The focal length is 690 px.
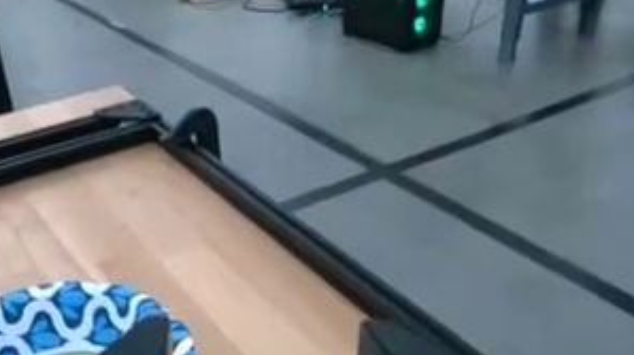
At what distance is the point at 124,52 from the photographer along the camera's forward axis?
12.895 feet

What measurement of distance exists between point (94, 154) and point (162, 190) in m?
0.118

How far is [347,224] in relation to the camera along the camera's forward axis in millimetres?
2344

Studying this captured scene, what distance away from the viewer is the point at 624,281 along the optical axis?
2119 millimetres

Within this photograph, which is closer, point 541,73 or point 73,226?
point 73,226

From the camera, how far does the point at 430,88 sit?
11.312ft

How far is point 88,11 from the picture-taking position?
15.147ft

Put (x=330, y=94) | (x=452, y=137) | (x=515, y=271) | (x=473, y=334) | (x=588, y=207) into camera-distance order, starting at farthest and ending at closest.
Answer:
1. (x=330, y=94)
2. (x=452, y=137)
3. (x=588, y=207)
4. (x=515, y=271)
5. (x=473, y=334)

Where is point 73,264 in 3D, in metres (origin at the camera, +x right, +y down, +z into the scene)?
(-0.212, 0.075, 0.568)

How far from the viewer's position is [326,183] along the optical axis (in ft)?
8.525

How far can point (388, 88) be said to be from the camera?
135.70 inches

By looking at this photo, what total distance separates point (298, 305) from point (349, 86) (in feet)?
9.838

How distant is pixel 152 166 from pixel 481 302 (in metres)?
1.466

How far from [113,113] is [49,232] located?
0.769ft

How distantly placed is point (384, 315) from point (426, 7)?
3.499 metres

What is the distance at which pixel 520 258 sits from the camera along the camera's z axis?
86.90 inches

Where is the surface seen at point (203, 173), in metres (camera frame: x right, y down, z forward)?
(-0.119, -0.005, 0.702)

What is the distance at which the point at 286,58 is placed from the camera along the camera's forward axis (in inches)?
150.56

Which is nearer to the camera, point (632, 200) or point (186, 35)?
point (632, 200)

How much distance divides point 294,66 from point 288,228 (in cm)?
318.9

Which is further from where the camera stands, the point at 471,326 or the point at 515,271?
the point at 515,271

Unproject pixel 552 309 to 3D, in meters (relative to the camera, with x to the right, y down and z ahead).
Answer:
(0.631, 0.367, 1.992)

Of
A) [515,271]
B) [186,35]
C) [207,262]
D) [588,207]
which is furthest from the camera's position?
[186,35]
